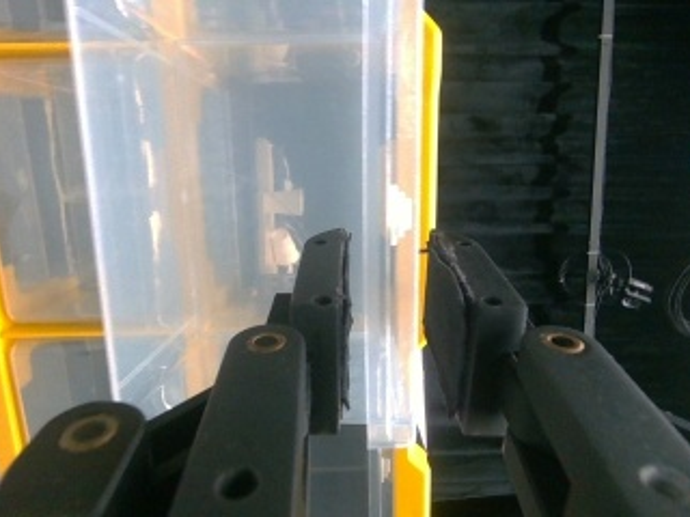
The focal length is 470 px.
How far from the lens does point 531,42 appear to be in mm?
1978

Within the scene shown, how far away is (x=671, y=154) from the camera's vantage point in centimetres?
199.9

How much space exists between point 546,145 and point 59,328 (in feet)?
6.899

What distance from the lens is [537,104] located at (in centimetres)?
198.3

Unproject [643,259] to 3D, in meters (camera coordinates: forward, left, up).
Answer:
(2.004, -1.294, -0.004)

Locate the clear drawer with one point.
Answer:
(251, 194)

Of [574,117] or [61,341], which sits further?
[574,117]

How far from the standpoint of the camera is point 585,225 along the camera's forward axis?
2.016 meters

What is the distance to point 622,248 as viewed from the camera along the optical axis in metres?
2.008

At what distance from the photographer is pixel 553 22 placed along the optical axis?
197.8 centimetres

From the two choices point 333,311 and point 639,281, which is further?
point 639,281

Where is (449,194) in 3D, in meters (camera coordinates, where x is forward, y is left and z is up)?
(1.997, -0.447, 0.272)

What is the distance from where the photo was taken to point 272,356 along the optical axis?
0.067 m

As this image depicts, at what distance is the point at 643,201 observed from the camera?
6.564 ft

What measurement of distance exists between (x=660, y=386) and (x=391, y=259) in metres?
2.560

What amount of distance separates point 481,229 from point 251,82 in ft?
6.356

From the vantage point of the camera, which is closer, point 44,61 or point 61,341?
point 44,61

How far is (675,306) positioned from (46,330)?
1.448 meters
